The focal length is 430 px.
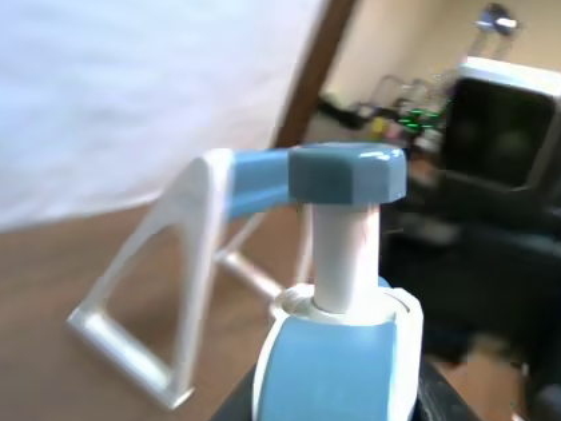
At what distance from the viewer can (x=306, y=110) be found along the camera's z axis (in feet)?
4.053

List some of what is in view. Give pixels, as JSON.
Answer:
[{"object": "stand", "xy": [179, 298]}]

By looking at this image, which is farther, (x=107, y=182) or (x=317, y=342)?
(x=107, y=182)

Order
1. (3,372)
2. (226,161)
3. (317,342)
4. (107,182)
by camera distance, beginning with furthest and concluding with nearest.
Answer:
1. (107,182)
2. (3,372)
3. (226,161)
4. (317,342)

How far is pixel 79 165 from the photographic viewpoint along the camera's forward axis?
0.673 meters

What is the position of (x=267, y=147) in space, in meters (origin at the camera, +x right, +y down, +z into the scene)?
(-0.029, -0.163, 1.146)

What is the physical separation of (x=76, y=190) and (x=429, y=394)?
707 millimetres

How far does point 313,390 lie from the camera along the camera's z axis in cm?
6.7

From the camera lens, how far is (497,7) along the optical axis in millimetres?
2283

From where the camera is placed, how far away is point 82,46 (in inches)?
22.84

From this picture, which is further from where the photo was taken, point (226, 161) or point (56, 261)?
point (56, 261)

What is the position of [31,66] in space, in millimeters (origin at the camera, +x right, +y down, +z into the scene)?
(-288, -168, 543)

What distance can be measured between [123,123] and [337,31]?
0.678 metres

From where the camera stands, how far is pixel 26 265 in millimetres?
585

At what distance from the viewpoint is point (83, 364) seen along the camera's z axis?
19.48 inches

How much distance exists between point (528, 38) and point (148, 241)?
3.729 meters

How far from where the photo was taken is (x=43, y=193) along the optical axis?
647mm

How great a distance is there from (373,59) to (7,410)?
9.330 feet
